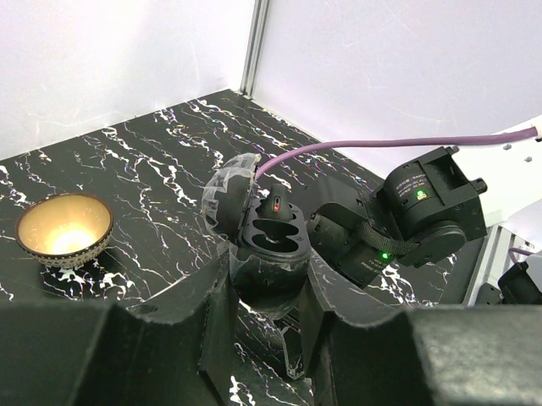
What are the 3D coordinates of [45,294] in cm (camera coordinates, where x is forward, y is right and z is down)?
(41.2, -28.6, 11.2)

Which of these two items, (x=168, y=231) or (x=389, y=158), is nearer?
(x=168, y=231)

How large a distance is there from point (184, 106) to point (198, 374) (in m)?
0.82

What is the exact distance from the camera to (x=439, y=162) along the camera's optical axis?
0.944 ft

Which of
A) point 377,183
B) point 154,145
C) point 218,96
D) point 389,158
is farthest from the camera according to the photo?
point 218,96

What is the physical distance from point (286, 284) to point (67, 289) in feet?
1.41

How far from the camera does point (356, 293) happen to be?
0.09m

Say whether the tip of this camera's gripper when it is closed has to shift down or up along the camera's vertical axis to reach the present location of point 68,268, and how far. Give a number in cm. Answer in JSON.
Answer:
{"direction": "down", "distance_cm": 6.5}

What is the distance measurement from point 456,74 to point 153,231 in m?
0.65

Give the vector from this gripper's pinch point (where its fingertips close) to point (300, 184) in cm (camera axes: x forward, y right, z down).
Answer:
(53.5, 6.0, -6.3)

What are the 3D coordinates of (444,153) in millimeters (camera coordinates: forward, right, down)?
(286, 150, -46)

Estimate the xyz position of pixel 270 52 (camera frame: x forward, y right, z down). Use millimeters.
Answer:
(874, -4, -410)

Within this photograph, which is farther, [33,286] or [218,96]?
[218,96]

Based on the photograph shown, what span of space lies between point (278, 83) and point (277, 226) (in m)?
0.86

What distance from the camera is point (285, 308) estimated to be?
11.0 centimetres

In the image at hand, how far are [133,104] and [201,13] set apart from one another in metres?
0.25

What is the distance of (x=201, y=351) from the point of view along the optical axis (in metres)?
0.06

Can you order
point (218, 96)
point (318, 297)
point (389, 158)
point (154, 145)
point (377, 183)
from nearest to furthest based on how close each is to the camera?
point (318, 297), point (154, 145), point (377, 183), point (389, 158), point (218, 96)

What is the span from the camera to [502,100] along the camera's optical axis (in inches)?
24.68

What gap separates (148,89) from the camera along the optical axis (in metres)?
0.72

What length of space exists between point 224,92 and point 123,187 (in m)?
0.45

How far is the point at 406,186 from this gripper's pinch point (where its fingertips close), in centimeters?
18.7

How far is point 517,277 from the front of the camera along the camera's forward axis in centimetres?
43.3

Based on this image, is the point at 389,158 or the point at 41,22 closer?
the point at 41,22

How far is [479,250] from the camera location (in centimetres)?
66.9

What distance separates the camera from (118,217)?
52.2cm

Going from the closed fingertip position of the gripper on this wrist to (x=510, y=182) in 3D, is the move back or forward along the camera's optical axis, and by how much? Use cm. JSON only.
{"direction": "forward", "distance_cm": 10.8}
